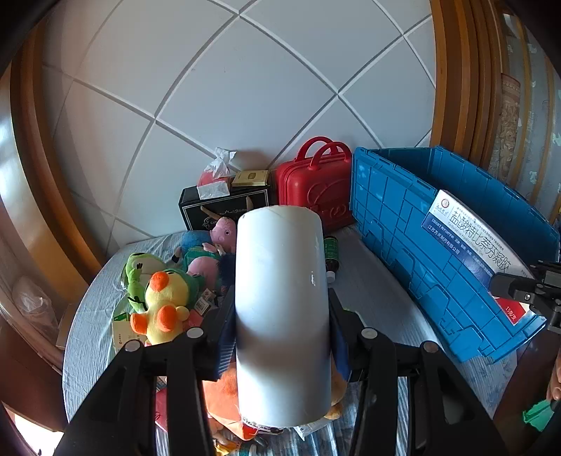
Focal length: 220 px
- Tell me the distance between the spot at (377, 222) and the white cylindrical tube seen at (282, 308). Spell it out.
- Forty-eight centimetres
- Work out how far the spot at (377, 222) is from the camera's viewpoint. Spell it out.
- Forty-nine centimetres
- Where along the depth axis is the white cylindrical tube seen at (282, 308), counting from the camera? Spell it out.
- Eight centimetres
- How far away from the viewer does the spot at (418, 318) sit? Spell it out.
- Forty-three centimetres
